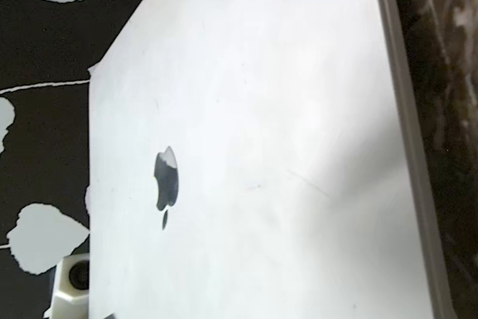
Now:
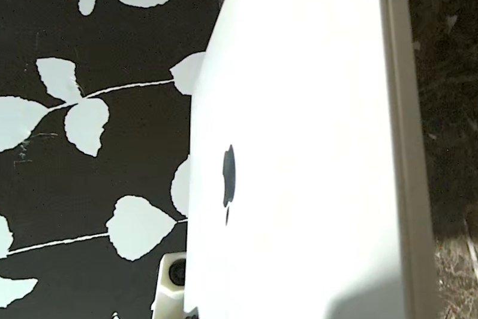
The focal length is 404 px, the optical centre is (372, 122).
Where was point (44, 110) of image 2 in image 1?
out of view
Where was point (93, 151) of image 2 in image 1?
out of view
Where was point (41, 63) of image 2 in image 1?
out of view
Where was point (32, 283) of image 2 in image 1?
out of view
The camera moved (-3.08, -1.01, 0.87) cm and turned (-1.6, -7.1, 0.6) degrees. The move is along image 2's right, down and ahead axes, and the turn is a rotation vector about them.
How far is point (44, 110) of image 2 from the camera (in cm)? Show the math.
Match in image 1: out of view, so can't triangulate
Depth by eye ≈ 66.0 cm
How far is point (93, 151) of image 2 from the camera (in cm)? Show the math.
Match in image 1: out of view, so can't triangulate
Depth by eye ≈ 67.5 cm
